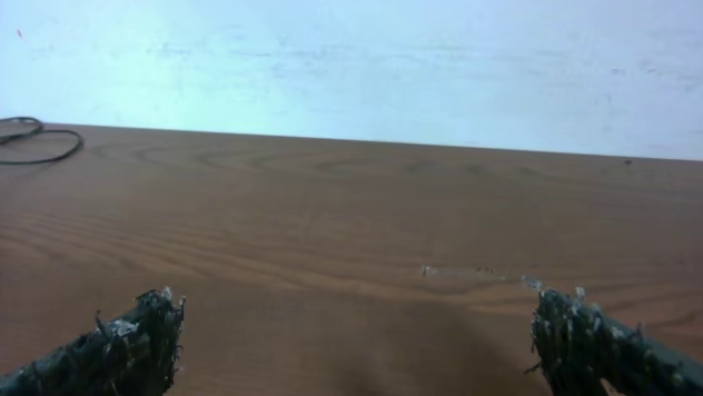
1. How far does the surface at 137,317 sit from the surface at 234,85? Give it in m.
0.587 m
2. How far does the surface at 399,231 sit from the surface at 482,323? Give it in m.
0.137 m
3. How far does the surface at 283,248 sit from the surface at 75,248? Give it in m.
0.226 m
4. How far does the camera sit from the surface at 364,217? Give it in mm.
434 mm
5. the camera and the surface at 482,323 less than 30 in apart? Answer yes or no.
Yes
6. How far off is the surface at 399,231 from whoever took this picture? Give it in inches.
16.2 in
